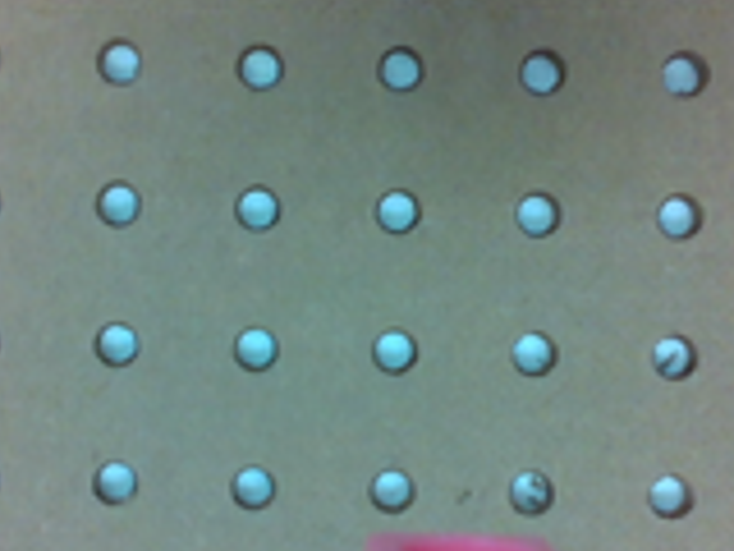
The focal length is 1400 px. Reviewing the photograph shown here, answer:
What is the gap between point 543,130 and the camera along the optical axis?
249 millimetres

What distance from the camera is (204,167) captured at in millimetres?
247

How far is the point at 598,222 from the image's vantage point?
24.9 cm

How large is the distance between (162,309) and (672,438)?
0.304 feet

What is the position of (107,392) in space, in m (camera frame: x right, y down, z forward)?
(-0.046, 0.021, 0.246)

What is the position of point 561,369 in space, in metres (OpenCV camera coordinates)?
(0.034, 0.017, 0.249)

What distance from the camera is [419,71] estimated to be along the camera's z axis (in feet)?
0.817

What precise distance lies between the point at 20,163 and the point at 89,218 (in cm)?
1.5

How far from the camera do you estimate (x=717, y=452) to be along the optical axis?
250 millimetres

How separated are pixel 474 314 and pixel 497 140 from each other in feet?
0.101

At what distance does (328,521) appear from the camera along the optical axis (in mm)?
247

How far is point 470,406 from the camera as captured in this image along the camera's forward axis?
9.78 inches

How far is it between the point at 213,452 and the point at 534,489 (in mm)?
58

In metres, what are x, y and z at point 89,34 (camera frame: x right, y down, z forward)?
(-0.048, -0.042, 0.246)

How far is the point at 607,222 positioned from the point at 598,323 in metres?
0.018

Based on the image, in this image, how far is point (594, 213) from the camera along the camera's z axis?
249mm

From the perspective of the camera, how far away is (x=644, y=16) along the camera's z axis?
0.250 meters

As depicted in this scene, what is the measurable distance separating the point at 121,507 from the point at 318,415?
38 millimetres
